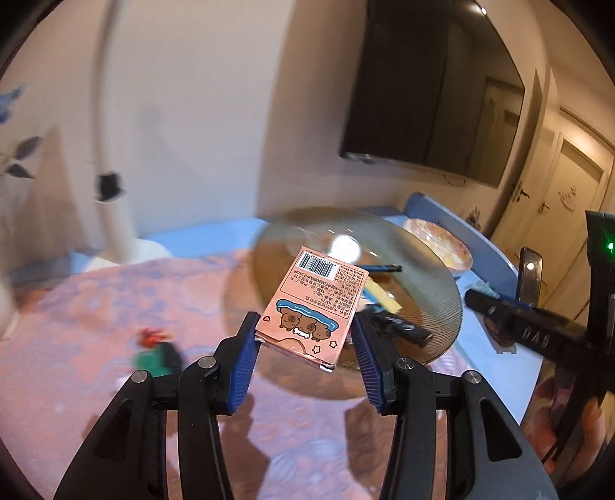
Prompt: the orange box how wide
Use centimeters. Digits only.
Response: 4.1

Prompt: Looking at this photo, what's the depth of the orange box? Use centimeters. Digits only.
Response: 11.1

